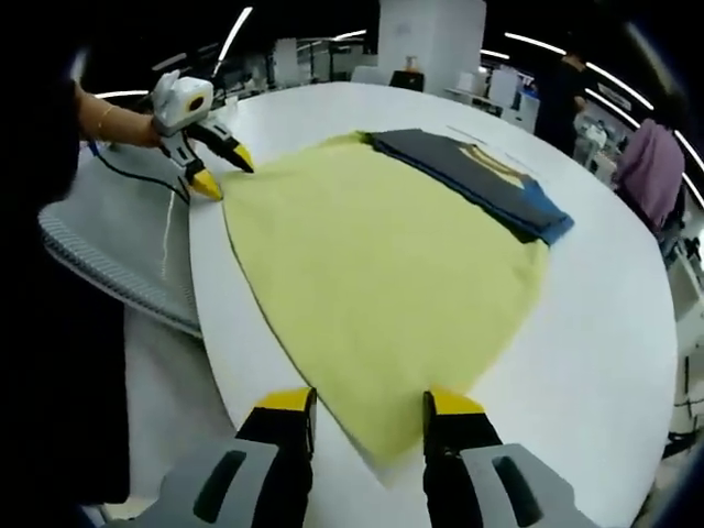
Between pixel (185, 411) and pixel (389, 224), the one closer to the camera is pixel (185, 411).
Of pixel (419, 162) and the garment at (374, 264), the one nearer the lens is the garment at (374, 264).
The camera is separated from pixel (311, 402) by 9.3 centimeters.
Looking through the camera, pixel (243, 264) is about 17.6 centimeters away.
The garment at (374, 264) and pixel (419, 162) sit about 19.6 centimeters from each other.
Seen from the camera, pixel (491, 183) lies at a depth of 26.3 centimeters.
